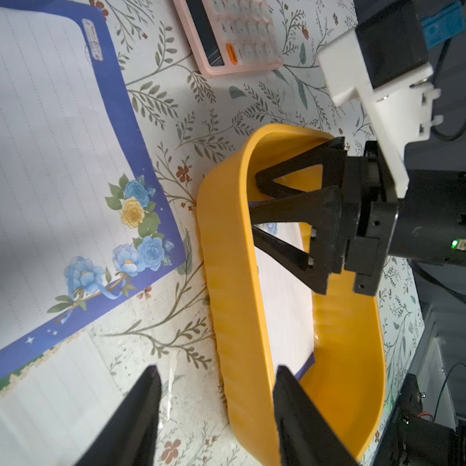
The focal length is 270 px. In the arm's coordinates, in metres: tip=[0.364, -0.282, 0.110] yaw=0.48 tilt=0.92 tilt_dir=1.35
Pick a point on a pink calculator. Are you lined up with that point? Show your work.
Pink calculator: pixel (227, 23)
Spot straight below the gripper: (118, 337)
Error right in the picture: about 0.070 m
Error up in the picture: about 0.239 m
Picture right, in the arm's axes = (cos(yaw), sin(yaw)) = (cos(0.48), sin(0.48)) = (0.887, 0.462)
Picture up, in the arm's axes = (-sin(yaw), cos(yaw)) = (-0.462, 0.887)
Move = error right * picture right + error up * picture up = 0.070 * (0.887, 0.462) + 0.239 * (-0.462, 0.887) = (-0.048, 0.244) m
Goal = tip + move = (0.364, -0.282) + (-0.048, 0.244) = (0.316, -0.038) m
Length of the move = sqrt((-0.048)^2 + 0.244^2) = 0.249 m
Lined up (within 0.02 m)? 0.249 >= 0.02, so no
